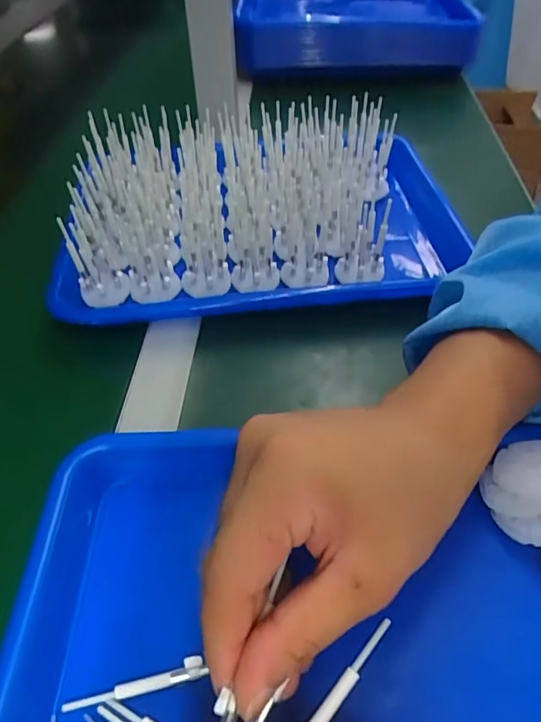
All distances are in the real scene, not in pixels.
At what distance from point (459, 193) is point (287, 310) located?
1.353 feet

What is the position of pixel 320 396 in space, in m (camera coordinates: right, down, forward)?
(0.034, 0.024, 0.336)

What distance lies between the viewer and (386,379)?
34.4 cm

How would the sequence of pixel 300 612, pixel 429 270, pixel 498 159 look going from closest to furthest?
pixel 300 612, pixel 429 270, pixel 498 159

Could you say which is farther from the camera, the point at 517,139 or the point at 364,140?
the point at 517,139

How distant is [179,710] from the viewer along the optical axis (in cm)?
21.6

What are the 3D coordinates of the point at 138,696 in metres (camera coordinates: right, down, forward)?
(-0.058, 0.147, 0.218)

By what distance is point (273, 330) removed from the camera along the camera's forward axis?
377 mm

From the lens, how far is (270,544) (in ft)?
0.55

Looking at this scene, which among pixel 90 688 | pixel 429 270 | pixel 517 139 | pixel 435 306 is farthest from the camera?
pixel 517 139

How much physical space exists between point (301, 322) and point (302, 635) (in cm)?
24.4

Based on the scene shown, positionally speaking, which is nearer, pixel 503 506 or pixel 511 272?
pixel 503 506

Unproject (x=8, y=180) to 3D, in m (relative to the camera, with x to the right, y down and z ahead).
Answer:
(-0.353, -0.242, 0.670)

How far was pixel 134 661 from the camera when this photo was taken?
22.7 cm

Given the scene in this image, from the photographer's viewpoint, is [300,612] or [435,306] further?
[435,306]

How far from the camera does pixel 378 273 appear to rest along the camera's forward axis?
39.6cm

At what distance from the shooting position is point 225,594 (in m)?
0.17

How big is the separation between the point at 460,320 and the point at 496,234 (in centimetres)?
9.0

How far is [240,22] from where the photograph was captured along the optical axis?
23.96 inches

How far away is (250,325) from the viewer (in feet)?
1.25

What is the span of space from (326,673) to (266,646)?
1.11 inches

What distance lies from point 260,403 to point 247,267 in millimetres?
118

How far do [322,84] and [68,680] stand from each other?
0.75 metres
